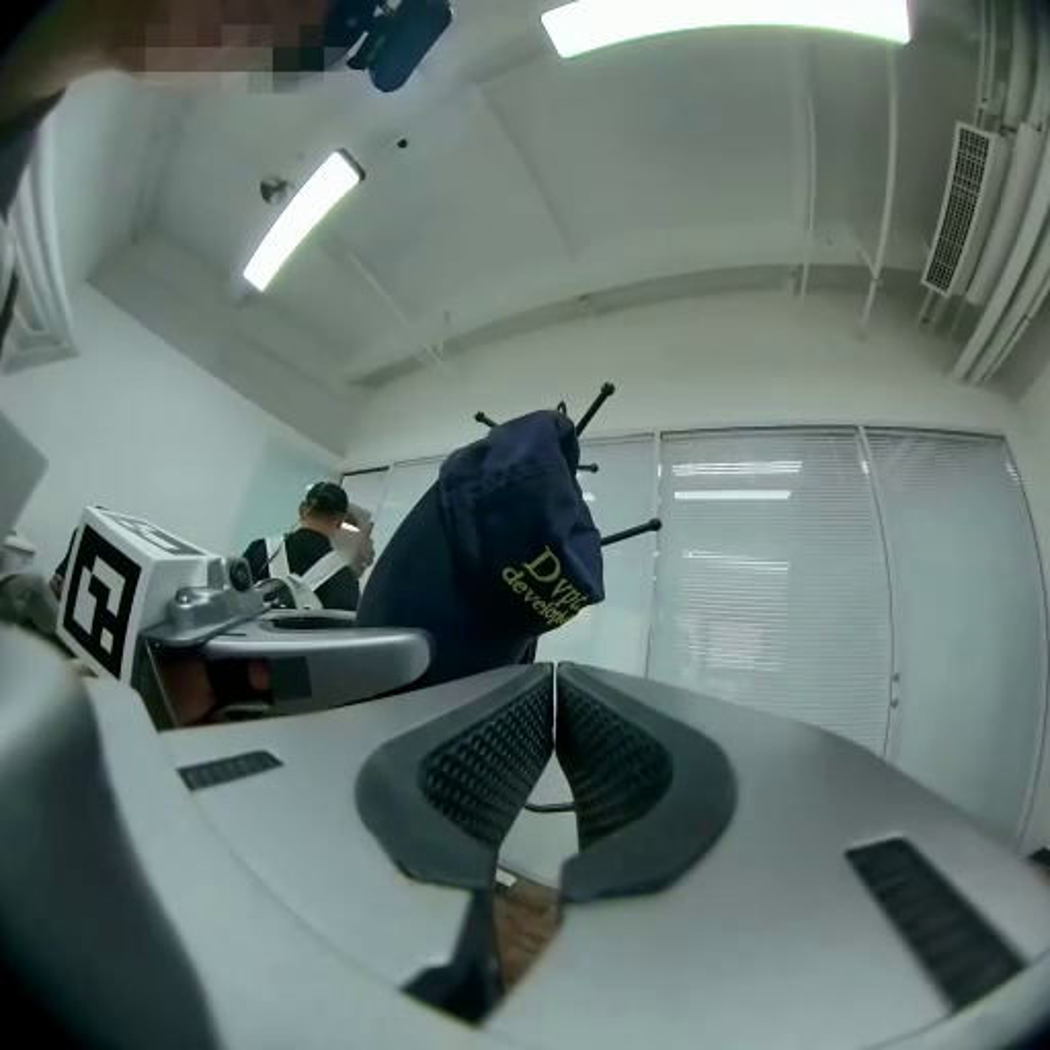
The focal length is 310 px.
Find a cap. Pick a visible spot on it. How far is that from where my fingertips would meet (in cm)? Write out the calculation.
Where the fingertips would meet: pixel (539, 665), depth ≈ 10.7 cm
Cap: pixel (499, 544), depth ≈ 14.6 cm
Ahead = object depth − fingertip depth = 14.6 − 10.7 = 3.9 cm
Right of the fingertips ≈ -2.2 cm
Down from the fingertips ≈ -4.1 cm
Total distance = √(ahead² + right² + down²) = √(3.9² + (-2.2)² + (-4.1)²) = 6.1 cm
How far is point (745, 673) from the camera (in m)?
1.140
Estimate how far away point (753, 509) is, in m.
1.317
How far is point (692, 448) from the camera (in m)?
1.515
